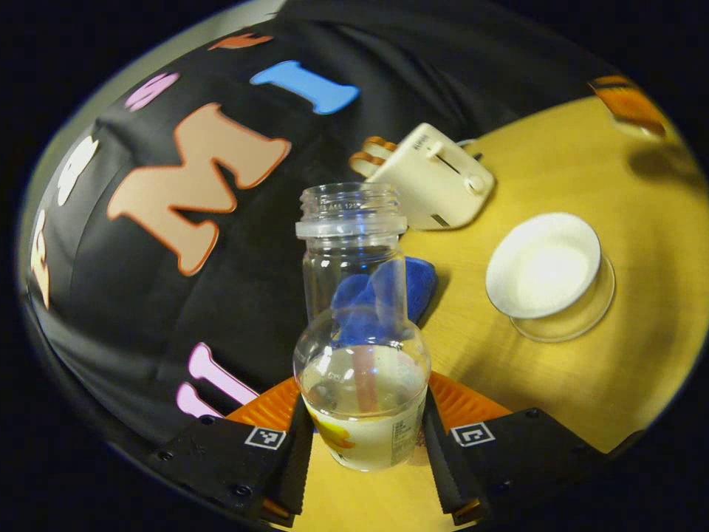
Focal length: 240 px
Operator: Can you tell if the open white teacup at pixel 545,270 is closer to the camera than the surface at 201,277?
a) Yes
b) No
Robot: a) Yes
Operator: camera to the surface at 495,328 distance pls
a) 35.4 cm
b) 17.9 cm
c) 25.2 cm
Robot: b) 17.9 cm
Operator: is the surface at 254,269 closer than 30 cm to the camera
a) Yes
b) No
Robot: b) No
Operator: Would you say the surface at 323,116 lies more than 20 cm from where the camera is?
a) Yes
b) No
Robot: a) Yes
